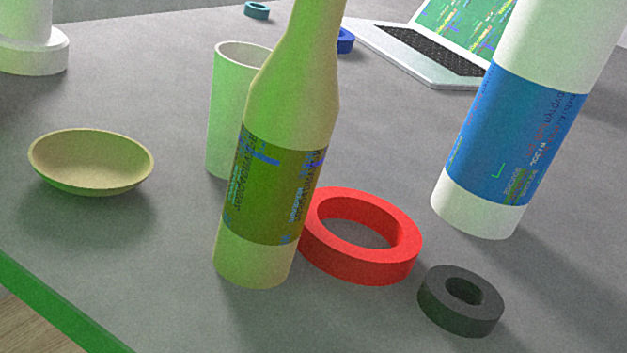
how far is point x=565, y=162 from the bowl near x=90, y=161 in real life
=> 25.0in
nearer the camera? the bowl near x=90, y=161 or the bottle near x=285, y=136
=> the bottle
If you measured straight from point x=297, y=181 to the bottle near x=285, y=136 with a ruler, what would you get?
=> 1.3in
